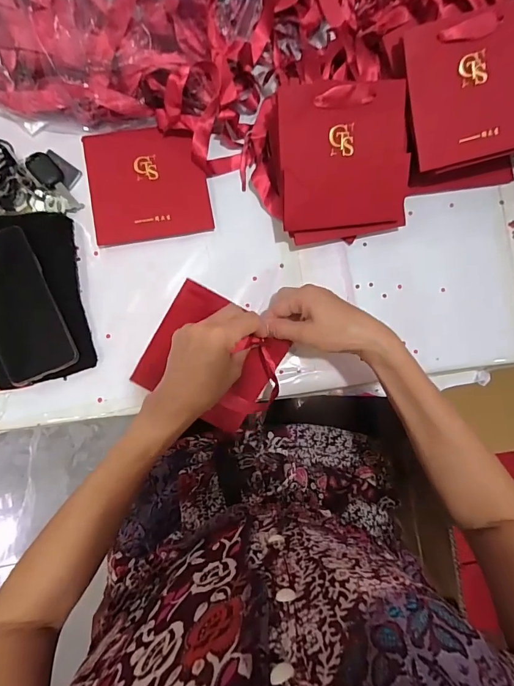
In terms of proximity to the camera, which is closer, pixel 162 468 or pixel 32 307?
pixel 32 307

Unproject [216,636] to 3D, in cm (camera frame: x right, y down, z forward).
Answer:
(-2.3, 16.6, 21.1)

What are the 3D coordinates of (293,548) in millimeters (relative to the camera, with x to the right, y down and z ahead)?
(28, 160, 292)

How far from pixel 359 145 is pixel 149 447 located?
0.384 meters

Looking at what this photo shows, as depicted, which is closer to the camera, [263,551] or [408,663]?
[408,663]

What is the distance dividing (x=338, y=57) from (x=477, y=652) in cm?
53.1

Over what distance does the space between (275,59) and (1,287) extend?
0.428m

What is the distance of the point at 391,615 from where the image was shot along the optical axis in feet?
0.719

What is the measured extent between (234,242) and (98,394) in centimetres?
24.7

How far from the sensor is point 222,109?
1.431ft

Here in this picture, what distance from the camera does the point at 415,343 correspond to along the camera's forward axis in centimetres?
48.3

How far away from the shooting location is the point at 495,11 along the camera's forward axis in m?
0.406

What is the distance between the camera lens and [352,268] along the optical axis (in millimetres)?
483

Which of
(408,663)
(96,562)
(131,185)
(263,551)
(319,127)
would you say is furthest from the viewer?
(131,185)

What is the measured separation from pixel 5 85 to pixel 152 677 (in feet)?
1.882

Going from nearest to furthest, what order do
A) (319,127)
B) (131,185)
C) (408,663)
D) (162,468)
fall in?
(408,663), (319,127), (131,185), (162,468)

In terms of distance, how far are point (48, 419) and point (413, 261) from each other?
0.488m

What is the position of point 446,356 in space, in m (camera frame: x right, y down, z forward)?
(0.235, 0.017, 0.480)

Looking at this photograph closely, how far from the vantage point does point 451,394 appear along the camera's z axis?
96.1 centimetres

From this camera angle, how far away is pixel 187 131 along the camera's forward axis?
1.504 ft

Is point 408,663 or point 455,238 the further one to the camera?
point 455,238

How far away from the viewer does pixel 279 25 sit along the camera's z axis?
0.496m

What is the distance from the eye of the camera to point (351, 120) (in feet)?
1.348
